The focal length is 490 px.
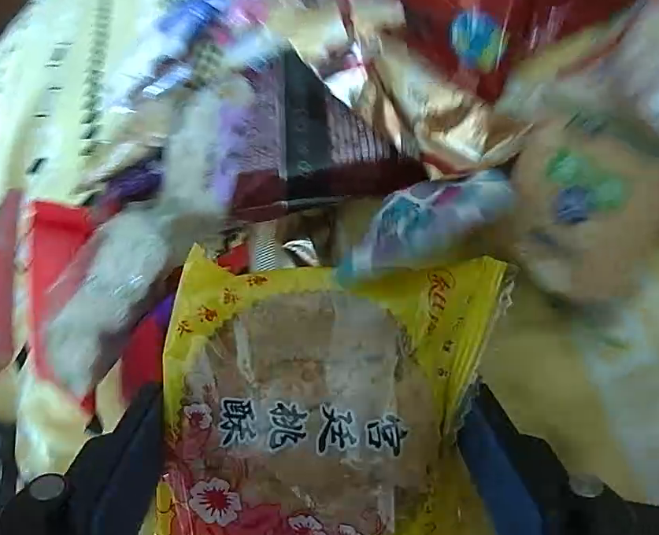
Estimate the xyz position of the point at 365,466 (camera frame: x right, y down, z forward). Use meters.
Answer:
(0.008, 0.043, 0.098)

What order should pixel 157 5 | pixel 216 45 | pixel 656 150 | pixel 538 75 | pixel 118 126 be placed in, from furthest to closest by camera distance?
pixel 157 5
pixel 118 126
pixel 216 45
pixel 538 75
pixel 656 150

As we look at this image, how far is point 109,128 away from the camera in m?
0.33

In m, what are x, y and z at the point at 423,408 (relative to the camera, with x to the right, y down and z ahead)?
(0.021, 0.031, 0.101)

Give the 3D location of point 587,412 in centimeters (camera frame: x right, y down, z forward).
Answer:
(6.6, 3.7, 10.6)

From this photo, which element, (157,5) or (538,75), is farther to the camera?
(157,5)

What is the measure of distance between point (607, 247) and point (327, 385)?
74mm

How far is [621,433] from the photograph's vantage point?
3.87 inches

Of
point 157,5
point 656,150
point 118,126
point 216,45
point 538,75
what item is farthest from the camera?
point 157,5

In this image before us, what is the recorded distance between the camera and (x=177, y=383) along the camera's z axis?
0.11m

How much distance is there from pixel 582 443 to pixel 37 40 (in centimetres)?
87.8

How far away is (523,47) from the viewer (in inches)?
5.54

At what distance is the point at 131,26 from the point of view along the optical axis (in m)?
0.39

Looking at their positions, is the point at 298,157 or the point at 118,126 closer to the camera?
the point at 298,157

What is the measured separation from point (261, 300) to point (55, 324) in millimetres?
116

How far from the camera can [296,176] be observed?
0.505 feet

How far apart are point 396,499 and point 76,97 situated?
1.479 feet

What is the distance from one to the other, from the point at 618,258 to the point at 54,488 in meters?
0.13

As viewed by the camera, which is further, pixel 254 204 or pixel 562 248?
pixel 254 204

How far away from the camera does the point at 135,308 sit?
6.58 inches

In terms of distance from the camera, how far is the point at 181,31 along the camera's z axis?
26.0 centimetres

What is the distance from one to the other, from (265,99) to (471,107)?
8.1 centimetres

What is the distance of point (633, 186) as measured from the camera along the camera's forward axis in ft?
0.32
